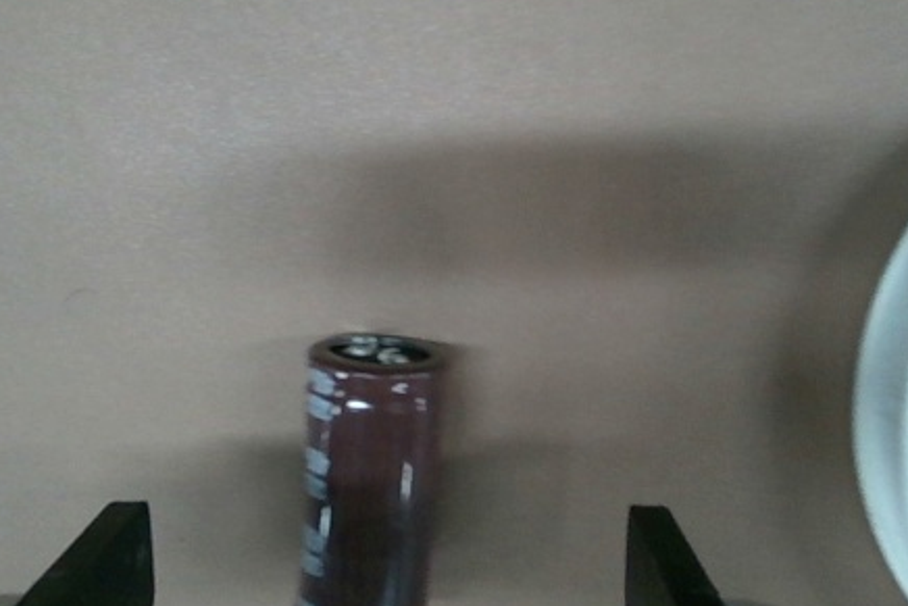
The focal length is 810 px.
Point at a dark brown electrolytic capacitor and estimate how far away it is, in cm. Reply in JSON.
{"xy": [369, 496], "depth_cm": 16.7}
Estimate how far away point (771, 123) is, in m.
0.174
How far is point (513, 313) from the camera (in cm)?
18.4
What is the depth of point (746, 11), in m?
0.172
